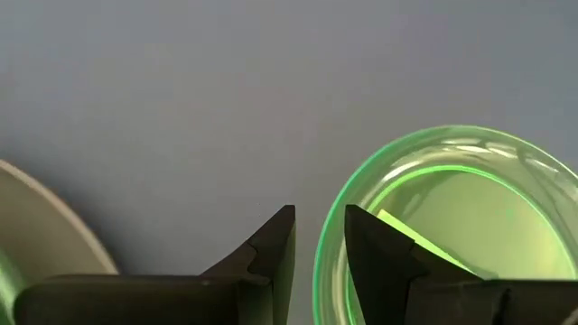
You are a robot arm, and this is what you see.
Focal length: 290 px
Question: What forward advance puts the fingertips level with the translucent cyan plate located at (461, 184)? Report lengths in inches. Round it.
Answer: 2

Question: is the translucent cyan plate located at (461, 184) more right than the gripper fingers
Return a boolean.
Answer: true

